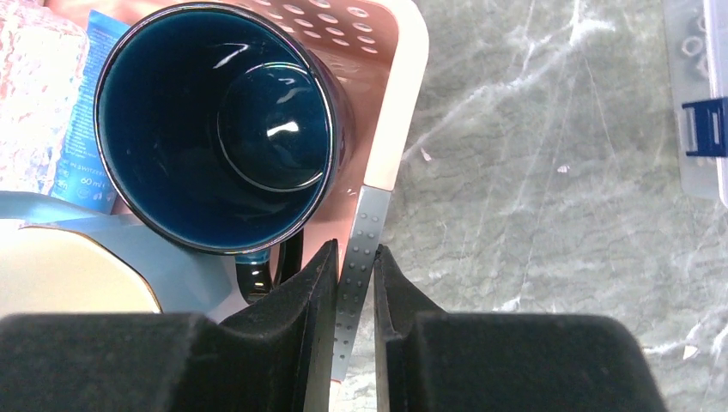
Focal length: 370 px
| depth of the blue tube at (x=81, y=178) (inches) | 7 |
